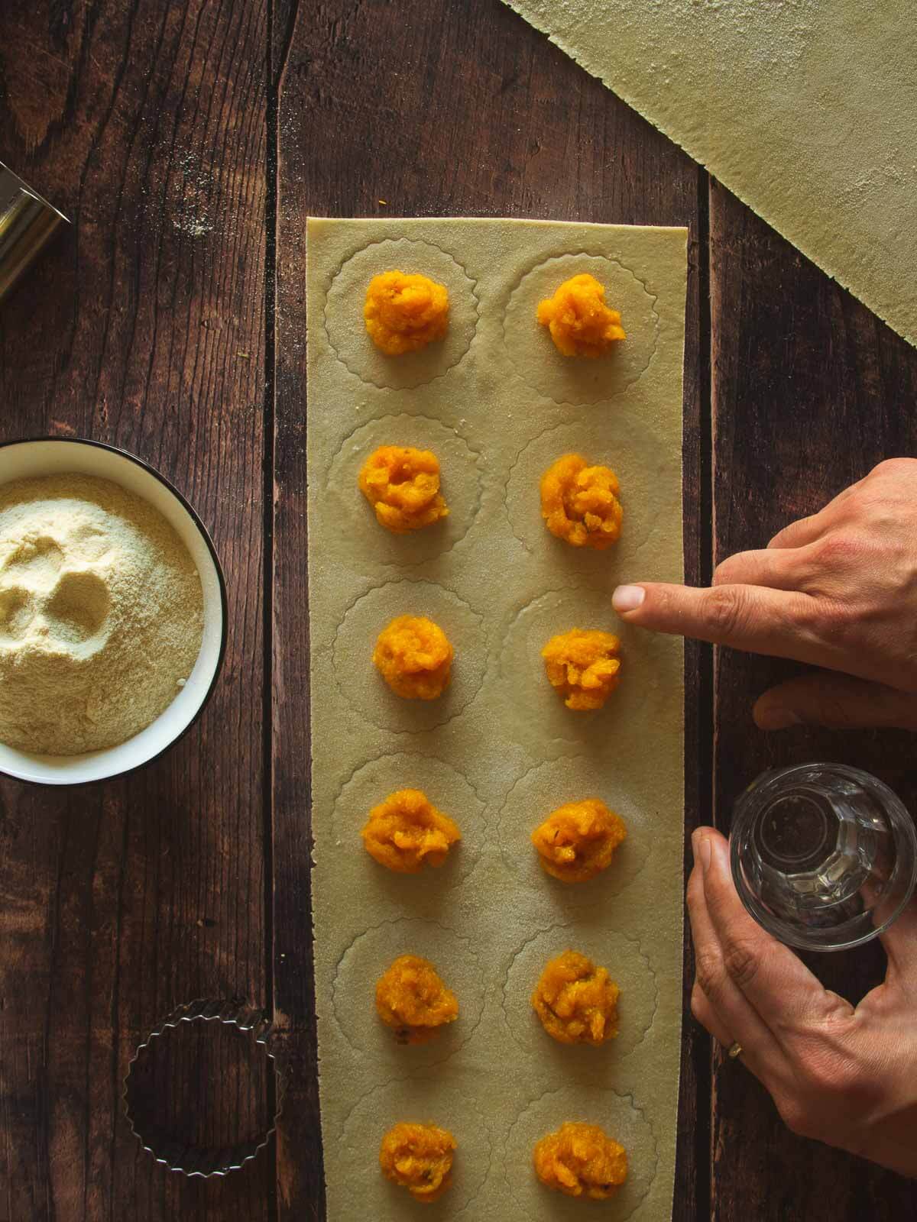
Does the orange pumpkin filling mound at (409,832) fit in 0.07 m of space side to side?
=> Yes
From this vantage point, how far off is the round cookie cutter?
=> About 0.500 m from the camera.
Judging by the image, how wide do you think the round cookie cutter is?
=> Around 0.058 m, I'd say.
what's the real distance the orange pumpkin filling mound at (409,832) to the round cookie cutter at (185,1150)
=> That's roughly 0.142 m.
